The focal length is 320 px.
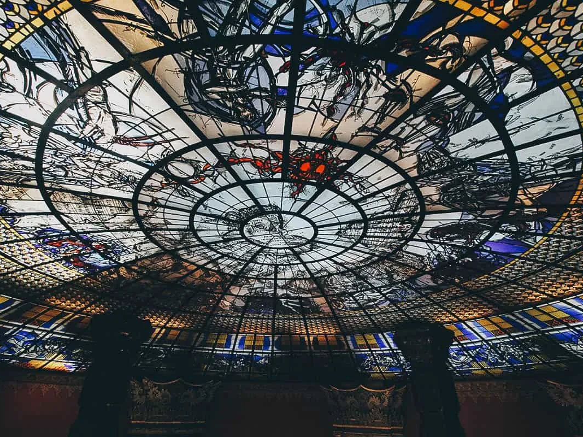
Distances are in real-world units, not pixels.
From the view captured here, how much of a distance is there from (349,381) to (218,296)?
8.19m

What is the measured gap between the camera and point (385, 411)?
14.4 m

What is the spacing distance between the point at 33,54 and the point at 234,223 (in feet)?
16.2

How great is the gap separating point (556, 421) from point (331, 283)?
9115 millimetres

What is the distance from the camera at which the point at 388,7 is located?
3.15 m

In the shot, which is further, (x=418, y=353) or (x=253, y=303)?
(x=253, y=303)

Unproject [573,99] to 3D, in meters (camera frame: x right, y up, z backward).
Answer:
(3.44, 1.46, -3.99)

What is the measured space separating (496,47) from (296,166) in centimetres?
328

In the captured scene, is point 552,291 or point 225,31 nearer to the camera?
point 225,31

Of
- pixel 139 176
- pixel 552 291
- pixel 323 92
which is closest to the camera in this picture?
pixel 323 92

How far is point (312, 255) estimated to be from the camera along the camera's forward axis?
9.30m

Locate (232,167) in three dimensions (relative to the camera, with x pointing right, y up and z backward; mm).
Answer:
(-1102, 948, -5835)

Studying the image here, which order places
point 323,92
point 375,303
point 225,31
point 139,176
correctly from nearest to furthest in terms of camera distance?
1. point 225,31
2. point 323,92
3. point 139,176
4. point 375,303

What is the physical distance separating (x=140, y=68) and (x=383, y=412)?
1611cm

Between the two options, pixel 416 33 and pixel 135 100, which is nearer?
pixel 416 33

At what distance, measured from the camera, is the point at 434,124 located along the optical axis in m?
4.63

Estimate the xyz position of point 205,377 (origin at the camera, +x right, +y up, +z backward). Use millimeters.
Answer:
(-4263, -7805, -15417)

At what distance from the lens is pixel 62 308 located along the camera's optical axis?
11.2 metres

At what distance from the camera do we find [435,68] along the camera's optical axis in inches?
149

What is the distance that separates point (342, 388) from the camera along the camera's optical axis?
15.1 m

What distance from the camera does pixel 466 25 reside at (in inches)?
131

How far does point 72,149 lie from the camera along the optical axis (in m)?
5.04

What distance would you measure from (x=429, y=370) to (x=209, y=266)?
7.44 metres
